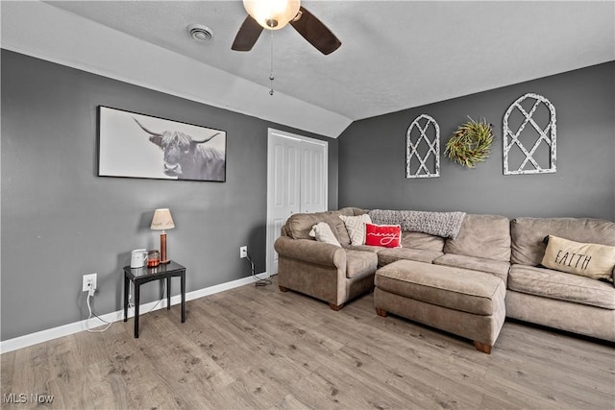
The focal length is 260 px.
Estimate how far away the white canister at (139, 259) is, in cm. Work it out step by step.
Endpoints: (138, 248), (138, 268)
Physical span ≈ 17.3 cm
Span in the image = 268 - 248 = 20 px
Distance from the camera = focal length * physical span / span in the image = 260 * 17.3 / 20 = 224.9 cm
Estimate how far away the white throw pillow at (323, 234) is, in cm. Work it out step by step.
Endpoints: (309, 234), (340, 243)
Physical span ≈ 37.1 cm
Span in the image = sqrt((340 - 309)^2 + (243 - 234)^2) = 32 px
Distance from the camera = focal length * physical span / span in the image = 260 * 37.1 / 32 = 301.4 cm
